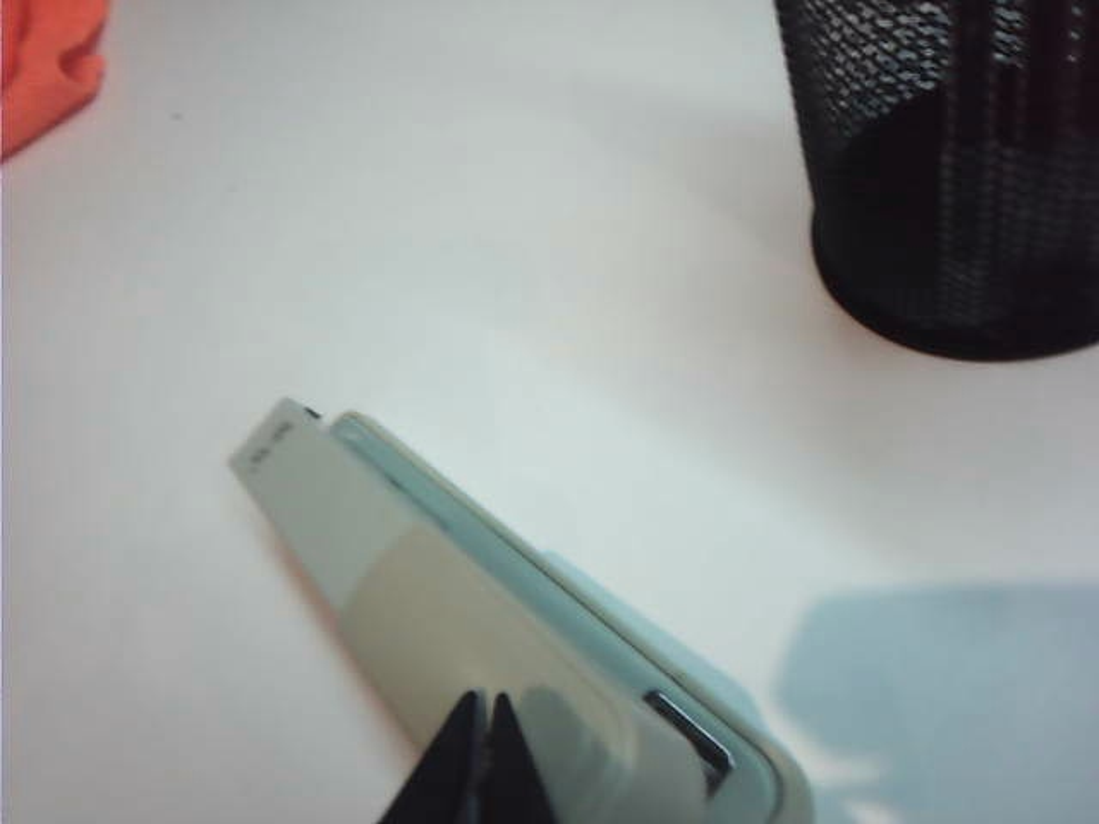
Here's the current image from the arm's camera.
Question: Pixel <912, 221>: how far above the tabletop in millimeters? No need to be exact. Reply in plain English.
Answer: Measured up from the tabletop, pixel <912, 221> is at 27 millimetres.

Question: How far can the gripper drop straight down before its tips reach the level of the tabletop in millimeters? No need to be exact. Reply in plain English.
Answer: To bring its tips level with the tabletop, the hand must descend 69 millimetres.

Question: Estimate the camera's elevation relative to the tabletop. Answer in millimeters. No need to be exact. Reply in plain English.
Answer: The camera is 159 millimetres above the tabletop.

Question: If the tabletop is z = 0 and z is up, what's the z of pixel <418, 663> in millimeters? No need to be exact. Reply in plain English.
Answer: Pixel <418, 663> is 43 millimetres above the tabletop.

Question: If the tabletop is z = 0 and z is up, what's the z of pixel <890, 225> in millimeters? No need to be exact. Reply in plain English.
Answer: Relative to the tabletop, the height of pixel <890, 225> is 24 millimetres.

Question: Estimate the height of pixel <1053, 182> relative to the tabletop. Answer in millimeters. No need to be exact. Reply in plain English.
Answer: Relative to the tabletop, the height of pixel <1053, 182> is 36 millimetres.

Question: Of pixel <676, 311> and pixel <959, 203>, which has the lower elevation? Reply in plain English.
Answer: The one that's lower is pixel <676, 311>.

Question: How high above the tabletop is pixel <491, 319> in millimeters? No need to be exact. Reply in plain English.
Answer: Pixel <491, 319> is 0 millimetres above the tabletop.

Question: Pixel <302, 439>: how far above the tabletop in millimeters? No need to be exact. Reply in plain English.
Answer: Measured up from the tabletop, pixel <302, 439> is at 20 millimetres.

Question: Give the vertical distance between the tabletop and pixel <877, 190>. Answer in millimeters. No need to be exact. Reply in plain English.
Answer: Relative to the tabletop, the height of pixel <877, 190> is 33 millimetres.

